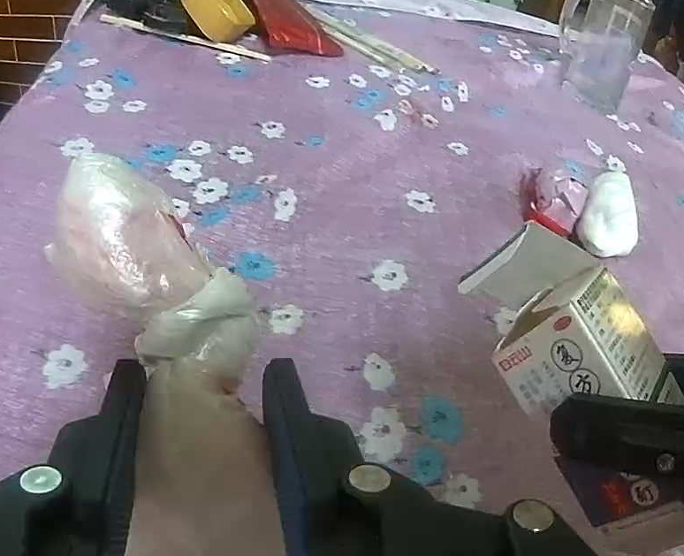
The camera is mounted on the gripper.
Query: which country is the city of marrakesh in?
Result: morocco
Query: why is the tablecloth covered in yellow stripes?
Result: it's not striped, it's purple with white and blue flowers.
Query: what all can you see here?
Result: a tied plastic bag, an open small box with chinese characters, a white lump next to a pink and red wrapped item, a clear glass mug, some yellow and red items and thin sticks, a flowery cloth, and black gripper parts.
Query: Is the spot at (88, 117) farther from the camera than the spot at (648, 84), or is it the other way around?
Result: The spot at (648, 84)
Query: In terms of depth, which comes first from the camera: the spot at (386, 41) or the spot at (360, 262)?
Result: The spot at (360, 262)
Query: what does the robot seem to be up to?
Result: picking up or moving a plastic bag
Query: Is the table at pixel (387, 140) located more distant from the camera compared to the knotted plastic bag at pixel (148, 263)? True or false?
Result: True
